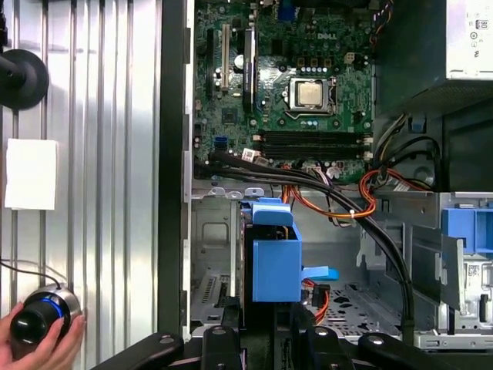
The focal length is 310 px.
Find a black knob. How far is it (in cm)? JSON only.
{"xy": [31, 324], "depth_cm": 37.9}
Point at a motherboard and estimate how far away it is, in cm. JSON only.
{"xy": [283, 69], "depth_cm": 41.8}
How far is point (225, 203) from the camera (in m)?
0.427
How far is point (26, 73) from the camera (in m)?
0.416
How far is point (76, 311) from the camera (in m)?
0.423
